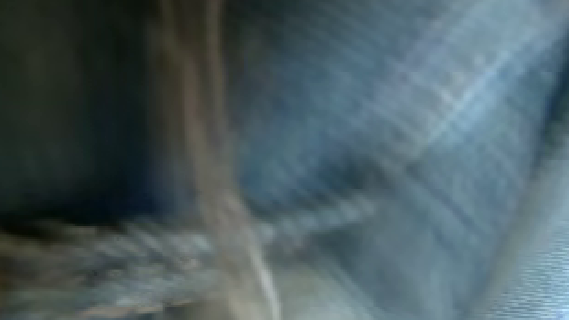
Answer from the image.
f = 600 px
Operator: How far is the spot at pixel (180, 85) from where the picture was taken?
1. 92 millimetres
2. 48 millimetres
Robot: 1
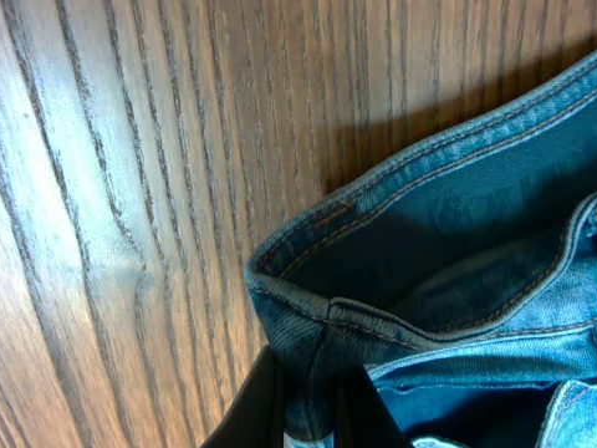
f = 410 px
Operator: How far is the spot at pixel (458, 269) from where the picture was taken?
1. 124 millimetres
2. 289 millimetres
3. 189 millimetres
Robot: 1
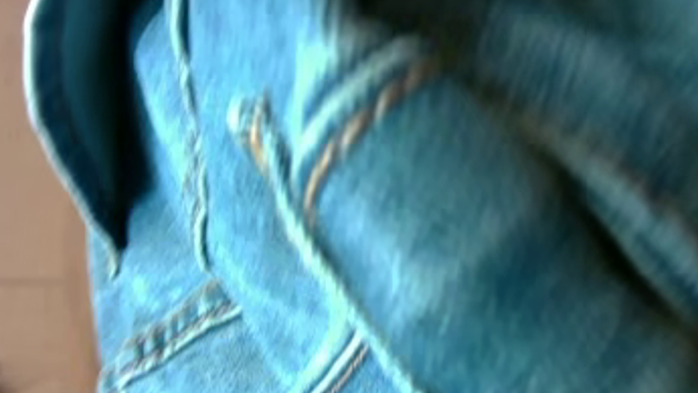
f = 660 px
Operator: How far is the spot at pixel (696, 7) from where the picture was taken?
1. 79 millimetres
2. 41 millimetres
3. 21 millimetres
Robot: 1
